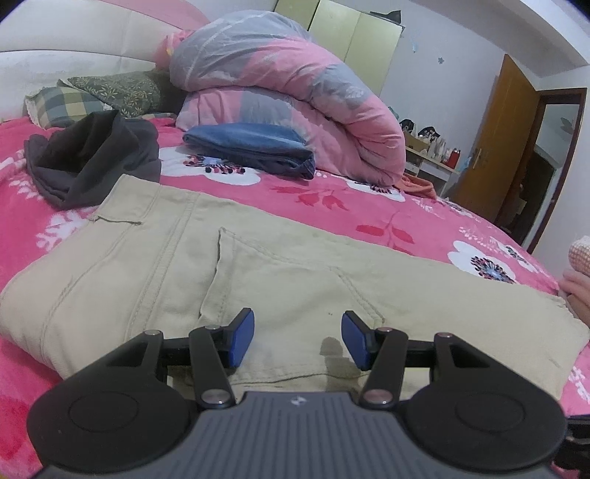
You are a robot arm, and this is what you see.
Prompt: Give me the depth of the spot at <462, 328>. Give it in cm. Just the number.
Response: 22.4

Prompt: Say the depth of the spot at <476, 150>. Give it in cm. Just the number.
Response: 192.4

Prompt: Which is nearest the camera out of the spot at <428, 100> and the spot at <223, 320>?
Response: spot at <223, 320>

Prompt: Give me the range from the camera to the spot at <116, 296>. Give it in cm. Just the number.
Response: 11.6

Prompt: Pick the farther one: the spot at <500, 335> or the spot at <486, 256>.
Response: spot at <486, 256>

